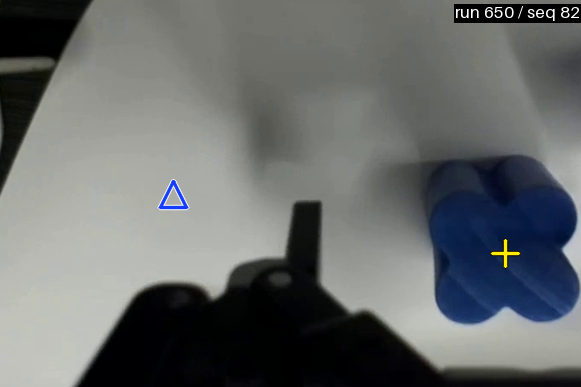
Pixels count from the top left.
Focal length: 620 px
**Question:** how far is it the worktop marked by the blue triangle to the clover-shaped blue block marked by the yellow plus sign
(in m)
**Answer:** ~0.113 m

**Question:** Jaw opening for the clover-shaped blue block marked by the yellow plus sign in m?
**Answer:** ~0.035 m

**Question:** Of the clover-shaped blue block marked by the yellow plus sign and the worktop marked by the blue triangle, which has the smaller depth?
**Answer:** The clover-shaped blue block

